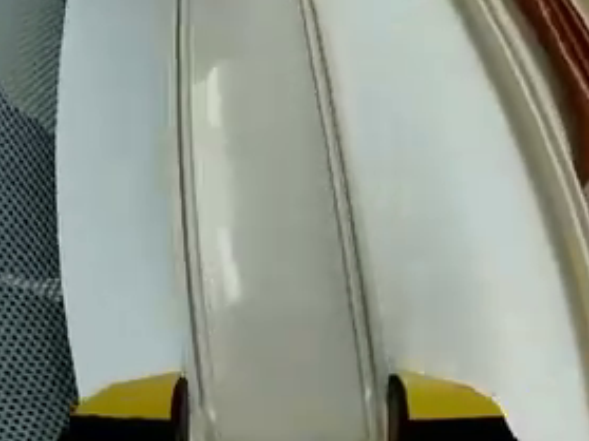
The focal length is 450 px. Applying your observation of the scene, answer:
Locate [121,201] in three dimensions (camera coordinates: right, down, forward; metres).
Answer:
(-0.066, -0.007, 0.162)

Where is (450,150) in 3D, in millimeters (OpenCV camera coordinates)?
(50, -21, 135)

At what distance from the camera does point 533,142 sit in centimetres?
12.7

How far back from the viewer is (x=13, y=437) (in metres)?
0.15

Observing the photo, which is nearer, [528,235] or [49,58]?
[528,235]

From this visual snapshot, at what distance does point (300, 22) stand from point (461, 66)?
0.06 meters

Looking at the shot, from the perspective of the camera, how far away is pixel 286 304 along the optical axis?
128 mm

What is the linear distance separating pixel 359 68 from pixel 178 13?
2.83 inches

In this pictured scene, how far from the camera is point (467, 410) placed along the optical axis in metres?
0.09

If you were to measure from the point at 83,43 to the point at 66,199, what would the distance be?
0.08m

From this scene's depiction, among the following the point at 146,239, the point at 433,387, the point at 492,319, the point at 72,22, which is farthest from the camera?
the point at 72,22

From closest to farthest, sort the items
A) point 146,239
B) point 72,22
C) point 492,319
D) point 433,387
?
point 433,387 → point 492,319 → point 146,239 → point 72,22

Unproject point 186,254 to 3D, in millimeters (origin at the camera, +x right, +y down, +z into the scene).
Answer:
(-32, 10, 132)

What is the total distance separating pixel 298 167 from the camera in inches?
5.45

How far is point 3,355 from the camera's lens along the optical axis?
0.16m

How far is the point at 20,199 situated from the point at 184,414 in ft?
0.48

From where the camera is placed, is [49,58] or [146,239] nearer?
[146,239]

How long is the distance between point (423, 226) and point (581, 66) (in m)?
0.08

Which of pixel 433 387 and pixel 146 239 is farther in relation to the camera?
pixel 146 239

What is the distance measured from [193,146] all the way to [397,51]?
3.05 inches

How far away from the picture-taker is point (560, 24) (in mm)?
121

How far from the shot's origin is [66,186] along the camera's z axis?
17.1 cm

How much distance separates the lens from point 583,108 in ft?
0.37
